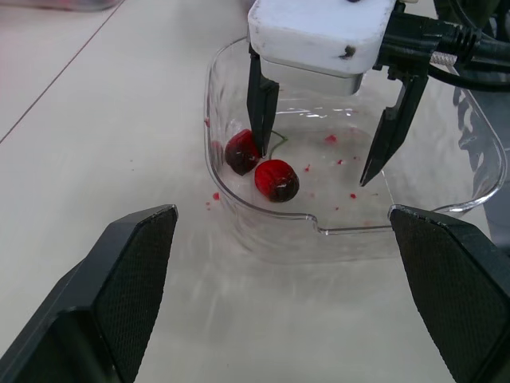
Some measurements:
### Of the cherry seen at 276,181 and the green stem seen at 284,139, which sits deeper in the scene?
The green stem is deeper.

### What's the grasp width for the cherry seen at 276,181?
Close to 33 millimetres.

